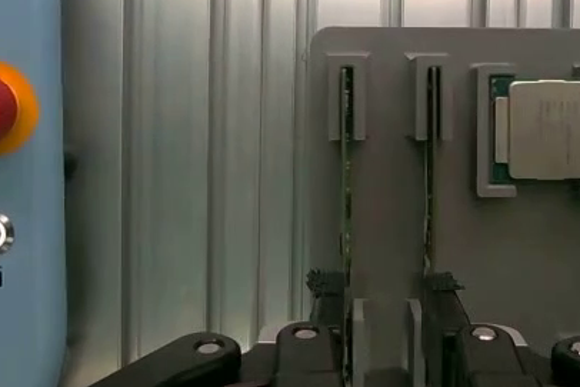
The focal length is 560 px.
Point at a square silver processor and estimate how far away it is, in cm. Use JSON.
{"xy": [550, 113], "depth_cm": 24.3}
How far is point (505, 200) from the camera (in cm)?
25.7
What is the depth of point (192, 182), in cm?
26.2
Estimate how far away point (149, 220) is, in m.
0.262
